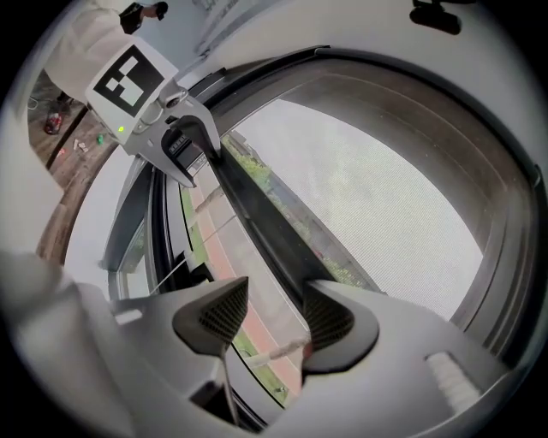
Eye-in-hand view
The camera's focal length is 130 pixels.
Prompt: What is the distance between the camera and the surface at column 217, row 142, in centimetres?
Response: The surface at column 217, row 142 sits about 18.1 centimetres away.

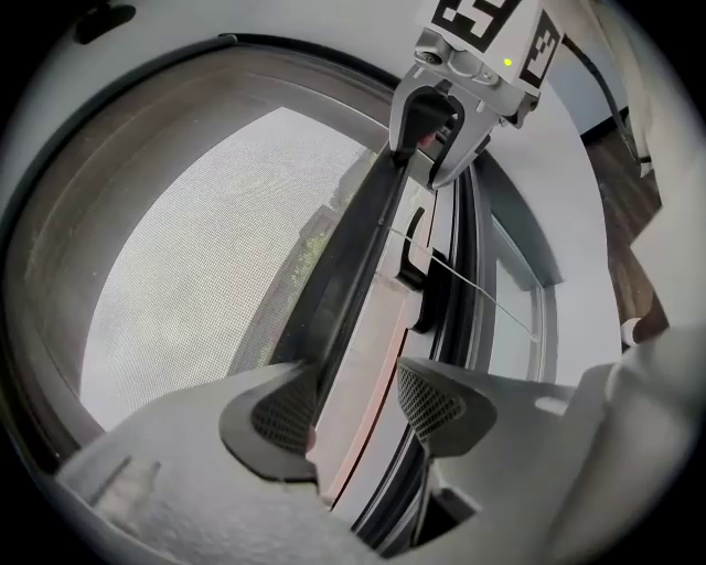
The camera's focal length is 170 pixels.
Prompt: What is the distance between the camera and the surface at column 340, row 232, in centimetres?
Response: The surface at column 340, row 232 sits about 13.2 centimetres away.

